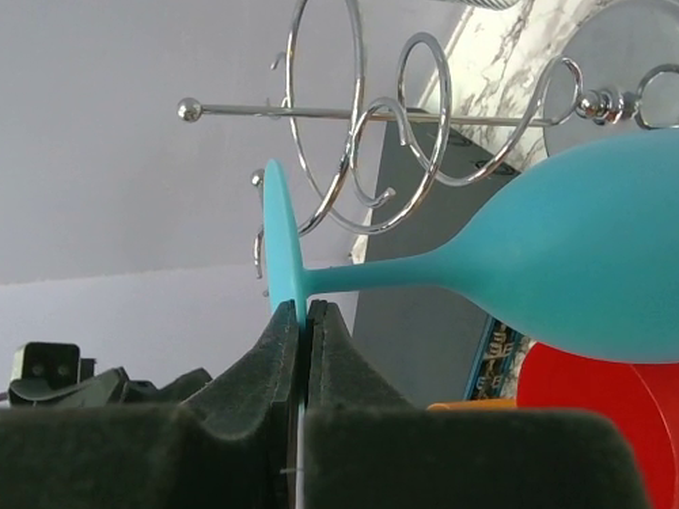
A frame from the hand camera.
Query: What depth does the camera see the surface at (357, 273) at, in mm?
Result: 158
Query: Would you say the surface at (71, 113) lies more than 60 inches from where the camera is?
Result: No.
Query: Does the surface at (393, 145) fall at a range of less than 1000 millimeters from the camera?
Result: Yes.
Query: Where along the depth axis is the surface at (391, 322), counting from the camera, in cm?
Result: 68.9
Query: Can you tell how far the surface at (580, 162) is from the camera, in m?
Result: 0.163
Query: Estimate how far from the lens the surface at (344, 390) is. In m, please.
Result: 0.086
